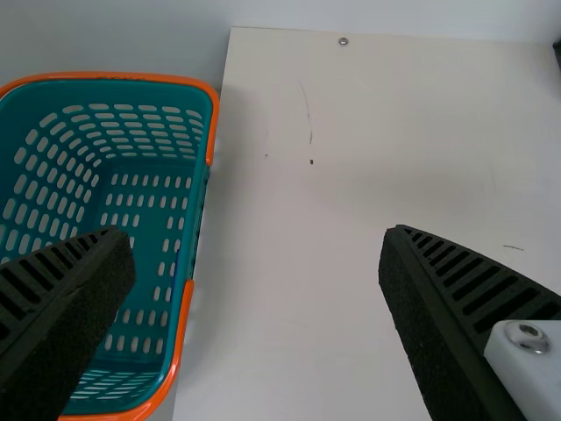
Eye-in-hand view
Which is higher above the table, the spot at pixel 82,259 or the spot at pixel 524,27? the spot at pixel 82,259
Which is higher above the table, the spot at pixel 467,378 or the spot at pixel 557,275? the spot at pixel 467,378
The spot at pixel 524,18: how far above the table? about 1.5 inches
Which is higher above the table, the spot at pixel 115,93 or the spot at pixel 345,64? the spot at pixel 115,93
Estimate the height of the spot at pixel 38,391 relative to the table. about 12.2 inches
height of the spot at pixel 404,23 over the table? about 0.9 inches
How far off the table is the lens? about 15.3 inches
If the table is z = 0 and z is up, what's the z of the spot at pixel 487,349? about 12.5 inches
